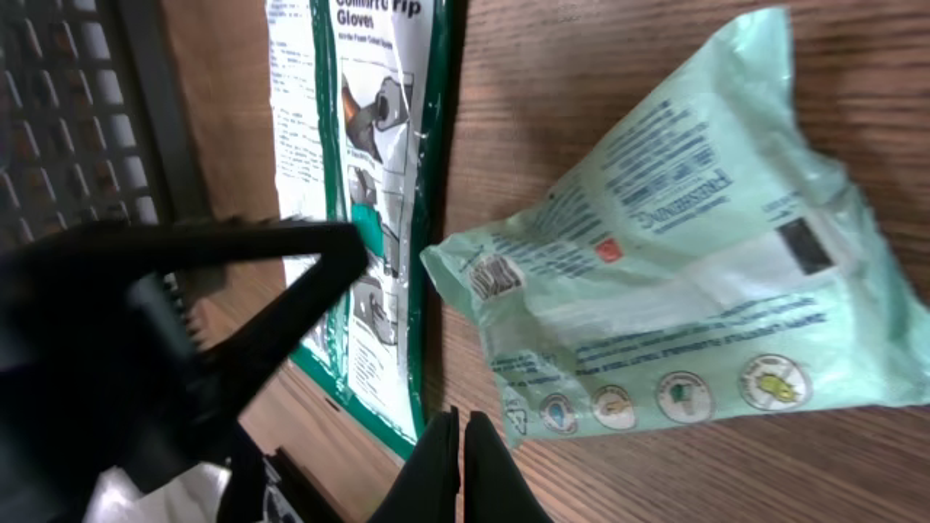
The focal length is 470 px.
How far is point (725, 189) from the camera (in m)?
0.093
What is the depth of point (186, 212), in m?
0.447
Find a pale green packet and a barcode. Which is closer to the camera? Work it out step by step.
Pale green packet: at (621, 288), depth ≈ 11.5 cm
Barcode: at (496, 278), depth ≈ 14.8 cm
Comparison: 11.5 < 14.8
Closer to the camera: pale green packet
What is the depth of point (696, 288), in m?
0.102
